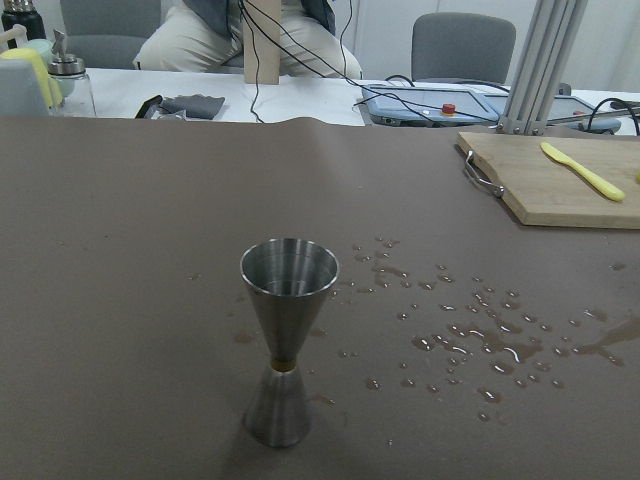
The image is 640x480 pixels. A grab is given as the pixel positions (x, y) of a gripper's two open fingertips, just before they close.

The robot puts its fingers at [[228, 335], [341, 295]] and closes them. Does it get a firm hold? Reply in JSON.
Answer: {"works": true}

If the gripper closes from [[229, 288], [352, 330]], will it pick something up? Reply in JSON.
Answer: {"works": true}

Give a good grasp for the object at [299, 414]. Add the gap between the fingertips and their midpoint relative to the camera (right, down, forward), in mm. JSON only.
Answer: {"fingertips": [[218, 309], [355, 314]], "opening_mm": 69, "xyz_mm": [-17, 35, 236]}

